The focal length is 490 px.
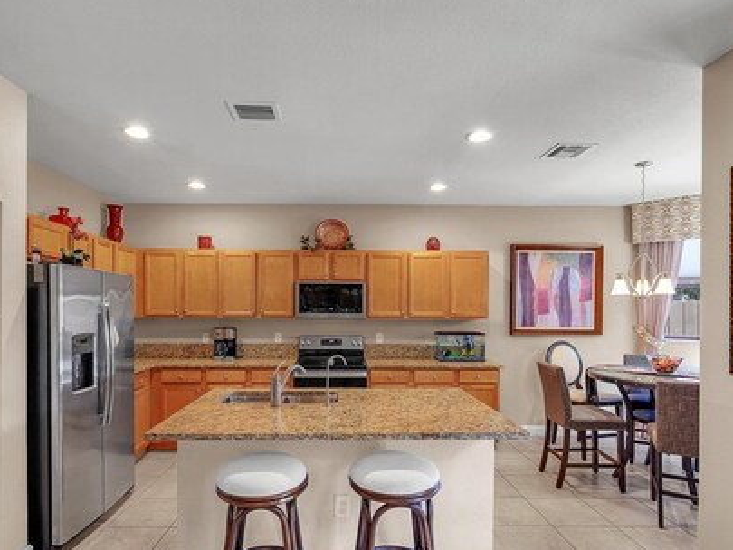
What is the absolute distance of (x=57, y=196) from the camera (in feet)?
13.6

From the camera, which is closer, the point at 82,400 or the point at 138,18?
the point at 138,18

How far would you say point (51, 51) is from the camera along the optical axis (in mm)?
2244

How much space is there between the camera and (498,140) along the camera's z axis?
350 centimetres

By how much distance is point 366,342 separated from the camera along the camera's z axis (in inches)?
214

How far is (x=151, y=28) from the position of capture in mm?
2073

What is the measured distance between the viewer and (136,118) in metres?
3.00

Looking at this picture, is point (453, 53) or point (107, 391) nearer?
point (453, 53)

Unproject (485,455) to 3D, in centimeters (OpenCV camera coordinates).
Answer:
(61, 93, 245)

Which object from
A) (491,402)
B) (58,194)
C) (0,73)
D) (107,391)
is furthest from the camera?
(491,402)

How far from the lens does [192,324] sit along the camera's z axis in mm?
5341

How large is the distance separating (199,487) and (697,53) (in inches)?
123

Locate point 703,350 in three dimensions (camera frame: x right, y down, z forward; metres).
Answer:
(1.64, 0.38, 2.44)

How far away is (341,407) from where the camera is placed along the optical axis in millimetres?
2532

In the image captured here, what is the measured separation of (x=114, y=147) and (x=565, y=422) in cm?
403

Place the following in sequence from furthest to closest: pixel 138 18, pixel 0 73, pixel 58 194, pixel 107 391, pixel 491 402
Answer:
pixel 491 402, pixel 58 194, pixel 107 391, pixel 0 73, pixel 138 18

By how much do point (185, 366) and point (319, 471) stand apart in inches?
109

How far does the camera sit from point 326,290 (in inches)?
205

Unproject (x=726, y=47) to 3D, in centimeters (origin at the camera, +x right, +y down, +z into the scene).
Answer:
(160, -100, 234)

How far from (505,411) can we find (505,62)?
4.06 meters

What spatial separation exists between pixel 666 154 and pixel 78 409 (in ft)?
14.7

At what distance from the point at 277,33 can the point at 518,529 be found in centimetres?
317
